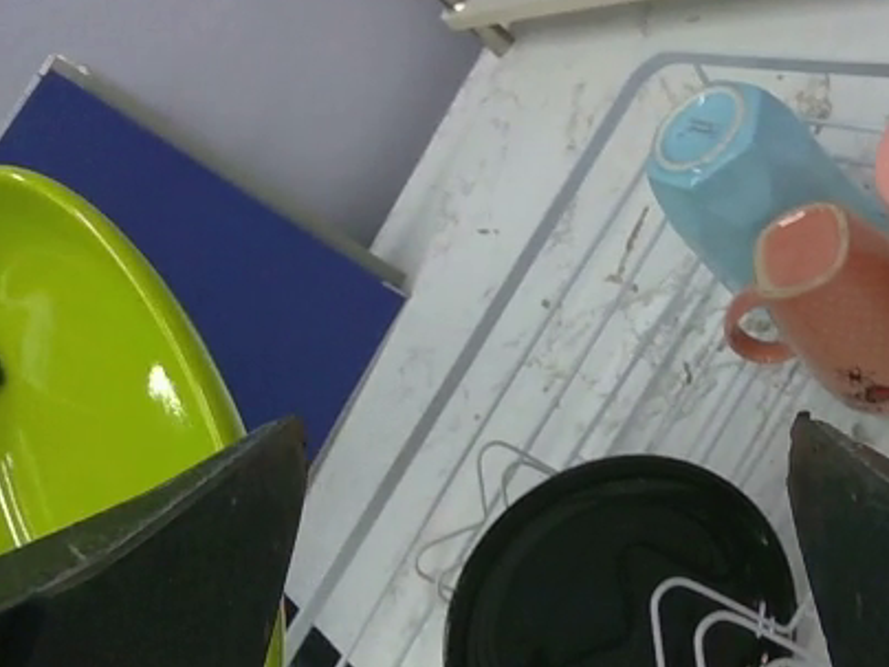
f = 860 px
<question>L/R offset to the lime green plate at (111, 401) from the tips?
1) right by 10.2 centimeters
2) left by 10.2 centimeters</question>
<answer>2</answer>
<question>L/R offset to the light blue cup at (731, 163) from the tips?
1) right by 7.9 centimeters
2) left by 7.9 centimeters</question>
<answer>1</answer>
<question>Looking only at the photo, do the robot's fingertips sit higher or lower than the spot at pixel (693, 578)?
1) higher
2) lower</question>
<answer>1</answer>
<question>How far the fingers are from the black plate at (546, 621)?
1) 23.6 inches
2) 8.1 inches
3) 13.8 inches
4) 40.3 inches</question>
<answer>2</answer>
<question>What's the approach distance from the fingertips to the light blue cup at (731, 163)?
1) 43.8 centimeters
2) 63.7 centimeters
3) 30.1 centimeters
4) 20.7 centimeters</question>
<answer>4</answer>
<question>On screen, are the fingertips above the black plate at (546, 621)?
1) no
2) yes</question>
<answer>2</answer>
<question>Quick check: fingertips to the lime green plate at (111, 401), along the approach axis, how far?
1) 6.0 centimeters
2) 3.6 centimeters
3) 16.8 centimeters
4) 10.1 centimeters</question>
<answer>2</answer>
